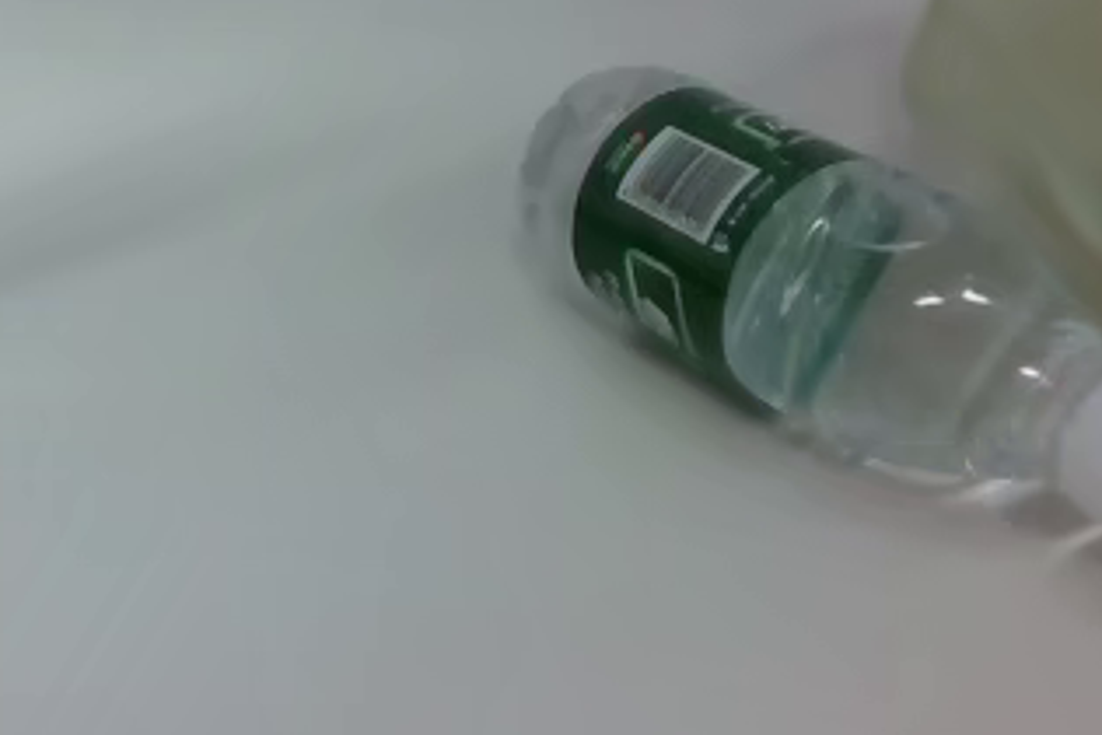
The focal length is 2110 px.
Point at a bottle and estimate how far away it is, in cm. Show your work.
Pixel: (813, 278)
Edges: (812, 442), (932, 185)
Apparent size = sqrt((932 - 812)^2 + (442 - 185)^2) = 284 px
Physical size ≈ 6.6 cm
Depth = focal length * physical size / apparent size = 2110 * 6.6 / 284 = 49.0 cm
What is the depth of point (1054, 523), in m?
0.454
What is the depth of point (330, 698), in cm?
45.0
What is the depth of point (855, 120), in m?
0.606
